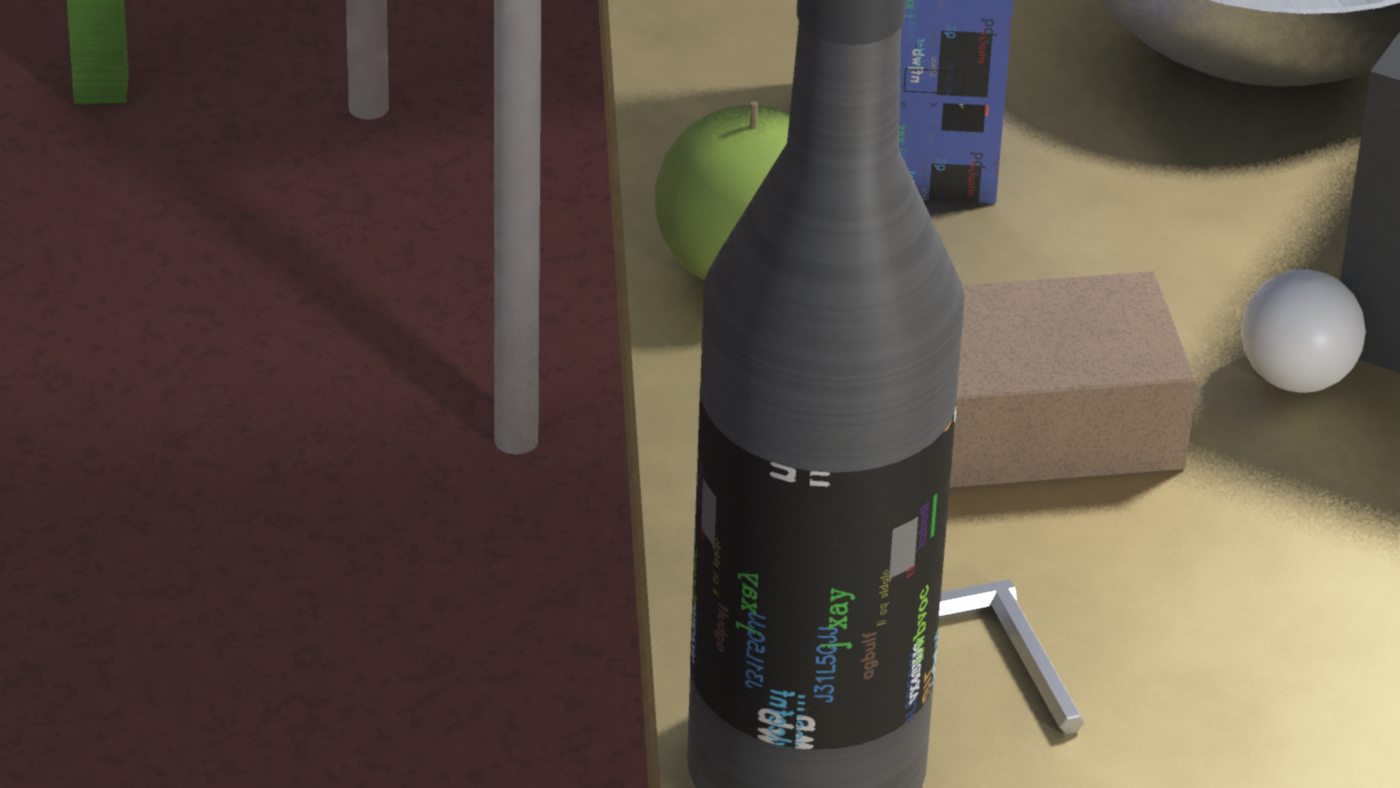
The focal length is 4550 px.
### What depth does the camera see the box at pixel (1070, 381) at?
The box at pixel (1070, 381) sits about 1.53 m away.

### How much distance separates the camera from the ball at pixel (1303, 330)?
Maybe 1.56 m.

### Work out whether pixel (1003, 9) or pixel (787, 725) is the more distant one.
Probably pixel (1003, 9).

